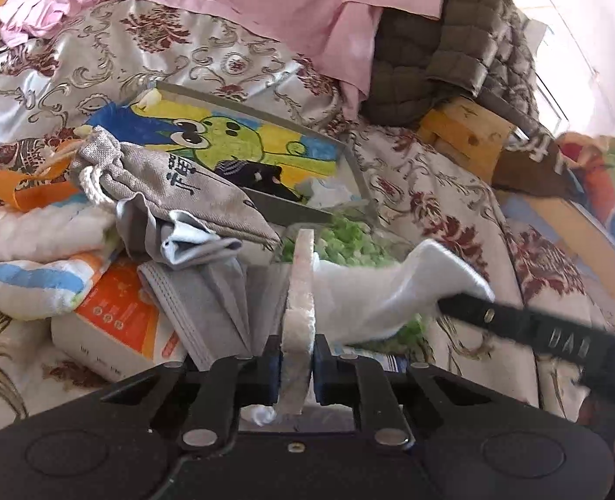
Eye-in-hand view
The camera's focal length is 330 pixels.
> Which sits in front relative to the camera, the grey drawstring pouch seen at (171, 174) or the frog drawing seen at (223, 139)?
the grey drawstring pouch
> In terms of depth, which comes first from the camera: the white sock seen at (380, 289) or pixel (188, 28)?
the white sock seen at (380, 289)
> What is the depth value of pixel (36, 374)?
125 millimeters
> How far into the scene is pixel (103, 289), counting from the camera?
150 millimeters
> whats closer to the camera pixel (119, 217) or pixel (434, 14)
pixel (119, 217)
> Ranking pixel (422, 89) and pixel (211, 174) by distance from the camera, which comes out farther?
pixel (422, 89)
